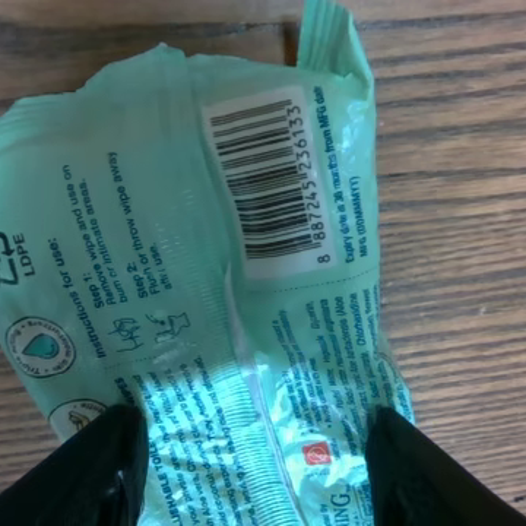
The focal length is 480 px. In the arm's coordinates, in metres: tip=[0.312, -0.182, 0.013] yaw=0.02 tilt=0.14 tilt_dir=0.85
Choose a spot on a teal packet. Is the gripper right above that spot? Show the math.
Teal packet: pixel (152, 211)
Going straight down, the gripper lands at: (245, 432)
Offset right in the picture: about -0.016 m
Offset up in the picture: about 0.045 m
Picture right, in the arm's axes = (cos(yaw), sin(yaw)) = (cos(0.02), sin(0.02)) = (1.000, 0.020)
Picture up, in the arm's axes = (-sin(yaw), cos(yaw)) = (-0.020, 1.000)
Move = offset right * picture right + offset up * picture up = -0.016 * (1.000, 0.020) + 0.045 * (-0.020, 1.000) = (-0.017, 0.045) m
New position = tip + move = (0.312, -0.182) + (-0.017, 0.045) = (0.295, -0.137) m
Distance to move = sqrt((-0.017)^2 + 0.045^2) = 0.048 m
Lined up (within 0.02 m)? 0.048 >= 0.02, so no
